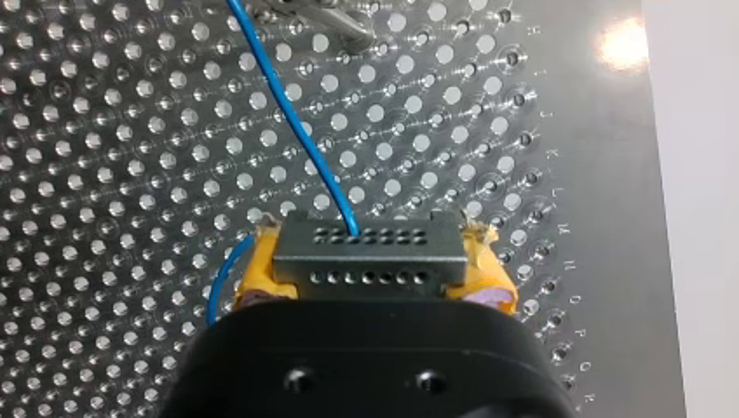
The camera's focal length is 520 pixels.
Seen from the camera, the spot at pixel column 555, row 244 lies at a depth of eleven inches.
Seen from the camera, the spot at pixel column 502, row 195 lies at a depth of eleven inches.
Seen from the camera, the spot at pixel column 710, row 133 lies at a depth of ten inches.
